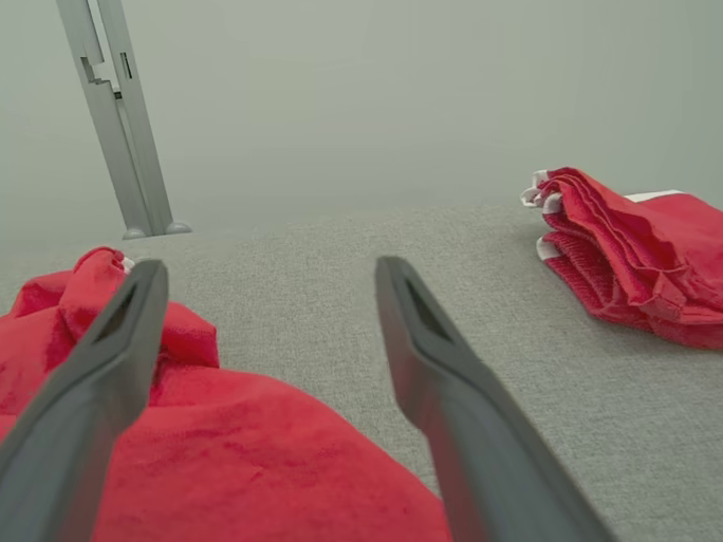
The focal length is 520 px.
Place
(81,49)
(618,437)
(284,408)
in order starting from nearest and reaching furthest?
(284,408) → (618,437) → (81,49)

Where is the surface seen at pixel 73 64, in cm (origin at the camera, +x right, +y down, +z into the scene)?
(-38.5, -27.9, 62.8)

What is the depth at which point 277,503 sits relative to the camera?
0.674 ft

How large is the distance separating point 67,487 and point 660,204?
17.68 inches

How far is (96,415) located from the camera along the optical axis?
71 mm

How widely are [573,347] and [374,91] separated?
50.2 cm

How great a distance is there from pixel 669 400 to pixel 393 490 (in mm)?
161

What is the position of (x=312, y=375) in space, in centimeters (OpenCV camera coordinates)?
(-2.8, 5.9, 30.0)

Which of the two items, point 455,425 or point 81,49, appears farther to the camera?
point 81,49

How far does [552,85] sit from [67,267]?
2.210ft

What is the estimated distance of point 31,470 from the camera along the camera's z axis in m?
0.059

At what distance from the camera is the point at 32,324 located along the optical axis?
0.235 metres

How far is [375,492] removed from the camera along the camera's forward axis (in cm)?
21.1

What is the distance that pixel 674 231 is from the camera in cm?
34.0

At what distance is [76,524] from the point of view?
0.062 meters

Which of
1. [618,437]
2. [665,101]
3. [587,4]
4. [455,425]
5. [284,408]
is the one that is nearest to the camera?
[455,425]

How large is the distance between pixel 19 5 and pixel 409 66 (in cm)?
52.5

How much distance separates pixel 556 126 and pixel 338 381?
63.9 centimetres

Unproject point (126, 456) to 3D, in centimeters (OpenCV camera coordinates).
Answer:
(-9.5, 7.7, 20.5)

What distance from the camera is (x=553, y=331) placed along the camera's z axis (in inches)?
13.25

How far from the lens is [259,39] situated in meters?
0.659

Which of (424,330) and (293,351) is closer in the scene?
(424,330)

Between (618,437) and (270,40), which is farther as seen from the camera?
(270,40)
